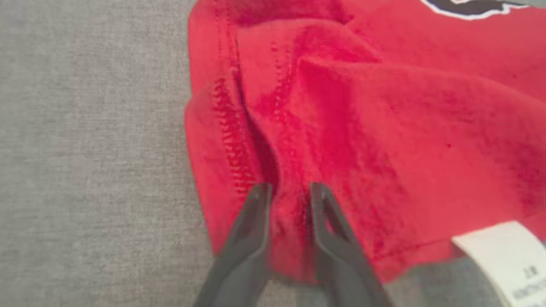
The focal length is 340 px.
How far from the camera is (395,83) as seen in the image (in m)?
0.117

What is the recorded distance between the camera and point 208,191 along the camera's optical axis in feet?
0.372

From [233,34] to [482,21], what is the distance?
110mm

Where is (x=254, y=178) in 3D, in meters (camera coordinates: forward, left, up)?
(0.113, 0.006, -0.008)

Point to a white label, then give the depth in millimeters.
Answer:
(517,278), 84 millimeters

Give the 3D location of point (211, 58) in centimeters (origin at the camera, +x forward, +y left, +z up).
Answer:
(14.2, 2.5, 3.9)

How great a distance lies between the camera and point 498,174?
0.365 ft

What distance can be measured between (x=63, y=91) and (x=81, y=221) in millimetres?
52

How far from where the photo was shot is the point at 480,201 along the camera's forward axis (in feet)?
0.351

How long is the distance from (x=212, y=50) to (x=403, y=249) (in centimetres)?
10.7

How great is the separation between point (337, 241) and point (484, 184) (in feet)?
0.212

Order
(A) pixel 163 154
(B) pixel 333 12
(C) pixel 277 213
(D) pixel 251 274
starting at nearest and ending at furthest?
(D) pixel 251 274
(C) pixel 277 213
(A) pixel 163 154
(B) pixel 333 12

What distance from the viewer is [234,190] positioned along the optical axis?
0.368ft

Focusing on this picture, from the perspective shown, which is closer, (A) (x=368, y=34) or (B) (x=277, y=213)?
(B) (x=277, y=213)

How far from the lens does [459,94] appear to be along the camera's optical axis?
0.375 feet

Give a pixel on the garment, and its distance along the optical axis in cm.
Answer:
(406, 112), 11.5 cm

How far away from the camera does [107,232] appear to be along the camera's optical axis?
108 mm

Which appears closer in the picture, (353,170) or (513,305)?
(513,305)

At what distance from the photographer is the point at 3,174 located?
0.111 m
